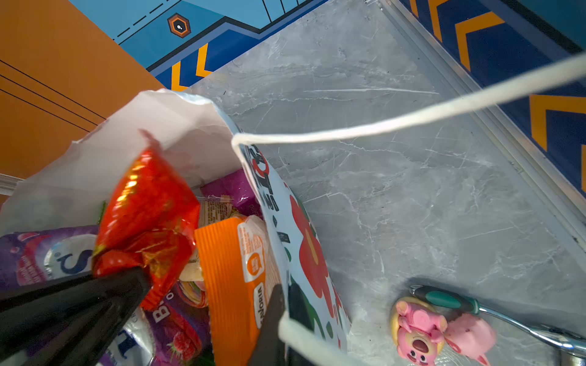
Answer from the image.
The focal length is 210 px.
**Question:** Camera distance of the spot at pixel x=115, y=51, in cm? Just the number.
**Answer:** 46.1

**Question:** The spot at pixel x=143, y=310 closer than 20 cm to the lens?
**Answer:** yep

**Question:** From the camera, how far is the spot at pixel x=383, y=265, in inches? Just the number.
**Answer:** 11.1

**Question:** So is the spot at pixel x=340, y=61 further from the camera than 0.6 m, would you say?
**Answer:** nope

